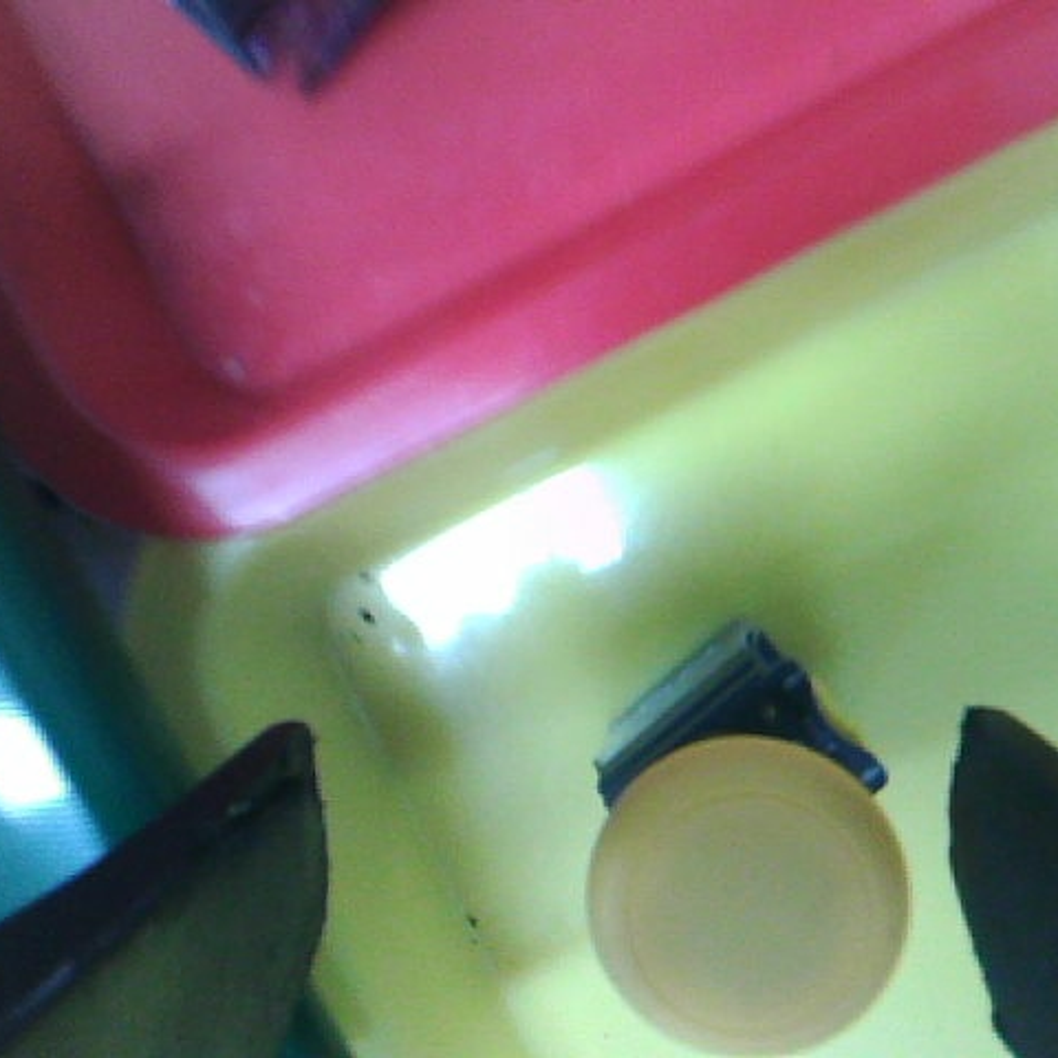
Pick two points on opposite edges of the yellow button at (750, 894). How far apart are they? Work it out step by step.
Actual size ≈ 3.8 cm
Endpoints: (589, 894), (909, 894)
Size in pixels = 909 - 589 = 320 px
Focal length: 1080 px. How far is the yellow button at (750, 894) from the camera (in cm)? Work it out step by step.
Depth = focal length * actual size / size in pixels = 1080 * 3.8 / 320 = 12.8 cm
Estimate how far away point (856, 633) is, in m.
0.201
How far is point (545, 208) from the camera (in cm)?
20.0
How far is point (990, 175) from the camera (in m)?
0.173
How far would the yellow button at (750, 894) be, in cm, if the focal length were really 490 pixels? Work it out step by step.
Depth = focal length * actual size / size in pixels = 490 * 3.8 / 320 = 5.8 cm
